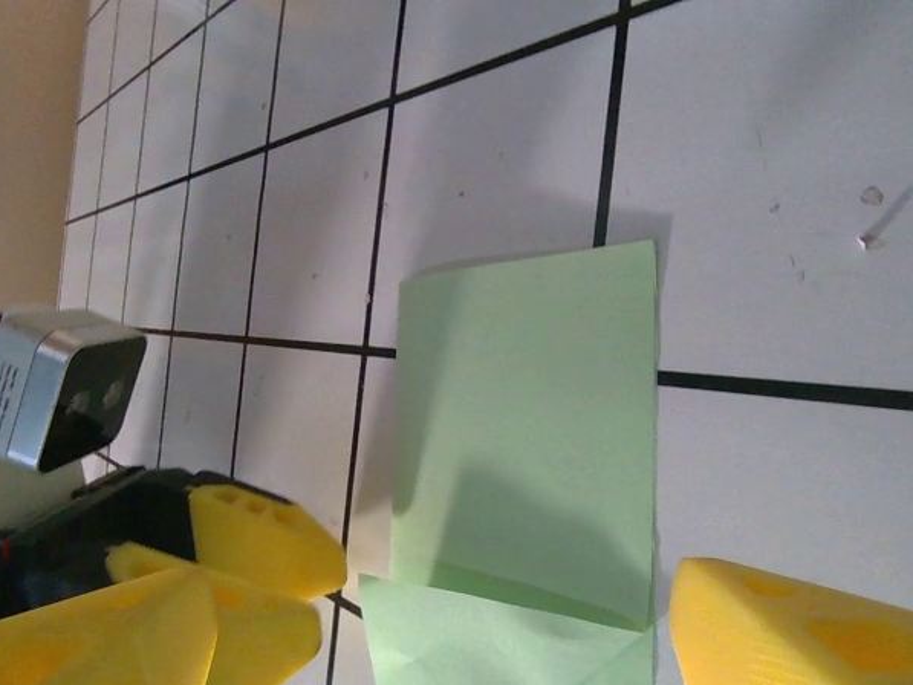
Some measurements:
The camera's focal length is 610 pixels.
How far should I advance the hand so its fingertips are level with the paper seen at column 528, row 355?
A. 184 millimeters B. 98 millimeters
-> B
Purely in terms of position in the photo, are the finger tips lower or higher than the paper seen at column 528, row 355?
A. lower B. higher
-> A
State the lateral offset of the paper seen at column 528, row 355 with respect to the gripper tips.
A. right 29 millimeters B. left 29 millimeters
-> A
